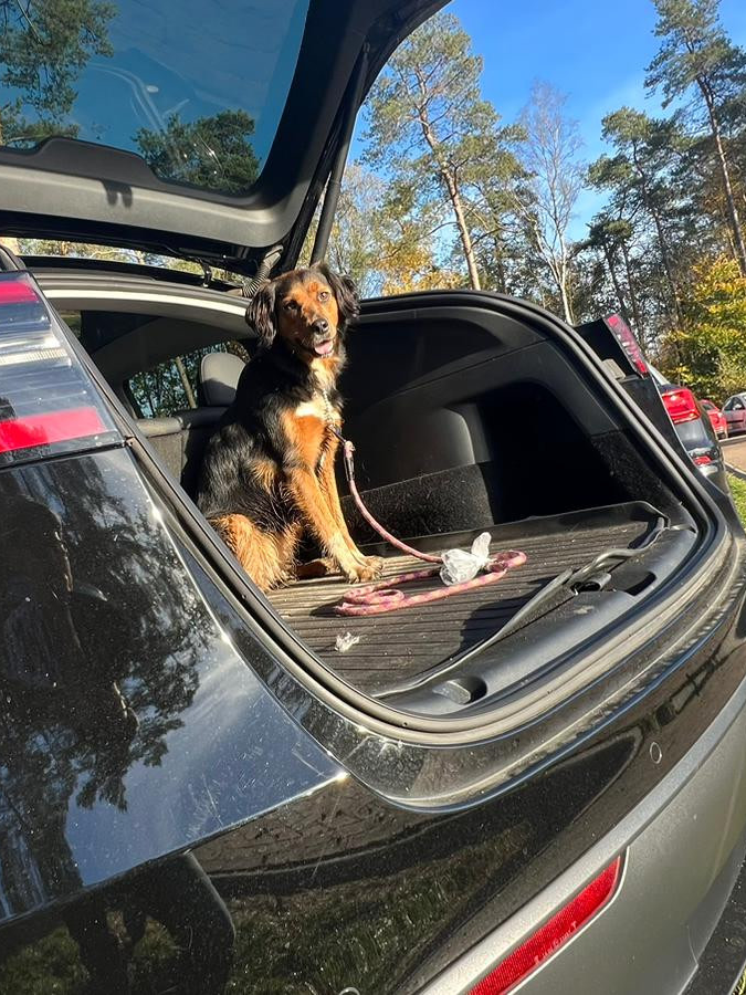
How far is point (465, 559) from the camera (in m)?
2.512
